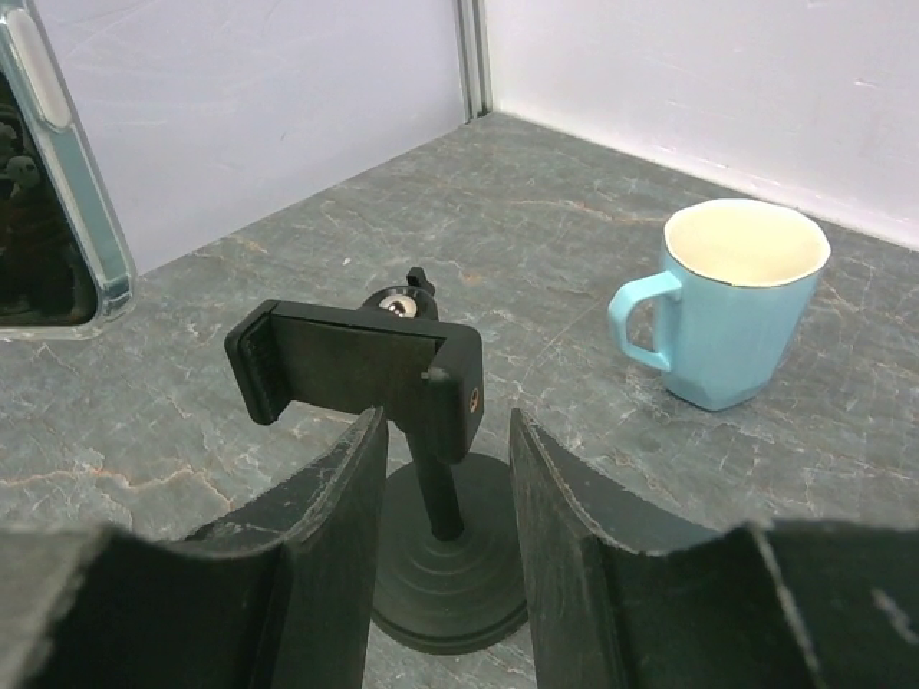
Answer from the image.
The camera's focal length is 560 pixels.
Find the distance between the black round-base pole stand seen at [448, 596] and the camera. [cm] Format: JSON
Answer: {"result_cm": 27.8}
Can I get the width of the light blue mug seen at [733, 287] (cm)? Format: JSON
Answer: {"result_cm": 8.5}
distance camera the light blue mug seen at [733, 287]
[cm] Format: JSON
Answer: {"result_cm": 27.7}
